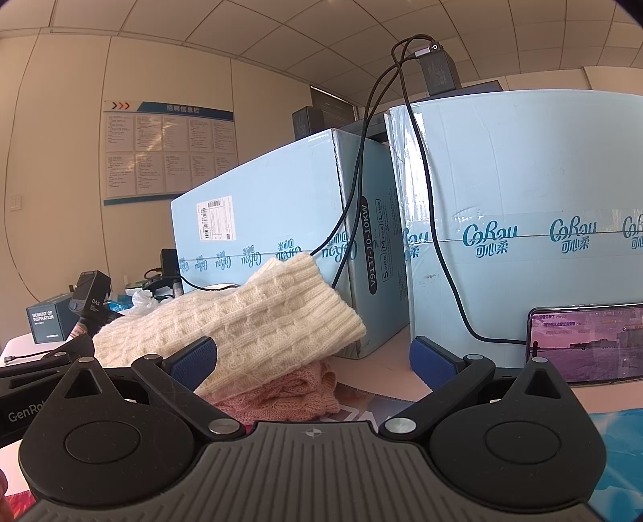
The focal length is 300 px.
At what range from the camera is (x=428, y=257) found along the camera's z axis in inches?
11.02

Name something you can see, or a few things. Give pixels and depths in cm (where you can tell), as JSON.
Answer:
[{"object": "phone", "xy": [586, 344]}, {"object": "pink garment", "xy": [290, 395], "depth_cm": 25.0}, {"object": "cream sweater", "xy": [256, 317], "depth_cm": 23.6}]

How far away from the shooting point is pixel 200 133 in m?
2.208

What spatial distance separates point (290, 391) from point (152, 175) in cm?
217.2

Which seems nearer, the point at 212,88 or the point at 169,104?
the point at 169,104

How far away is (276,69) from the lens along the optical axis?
109.29 inches

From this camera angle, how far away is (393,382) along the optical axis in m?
0.294

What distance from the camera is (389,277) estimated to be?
40.8 centimetres

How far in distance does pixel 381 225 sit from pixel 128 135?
2159 mm

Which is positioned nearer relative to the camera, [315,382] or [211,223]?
[315,382]

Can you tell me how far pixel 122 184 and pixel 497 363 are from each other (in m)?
2.225

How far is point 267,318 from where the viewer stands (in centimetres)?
24.1

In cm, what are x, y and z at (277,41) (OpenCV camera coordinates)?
(-31.4, -213.2, 223.4)

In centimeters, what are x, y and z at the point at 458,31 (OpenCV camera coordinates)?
(145.9, -234.4, 200.3)

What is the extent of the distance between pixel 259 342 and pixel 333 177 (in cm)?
20.4

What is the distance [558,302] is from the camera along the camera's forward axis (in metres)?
0.213

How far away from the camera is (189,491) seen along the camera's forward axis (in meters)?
0.037

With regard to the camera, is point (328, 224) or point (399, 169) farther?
point (328, 224)
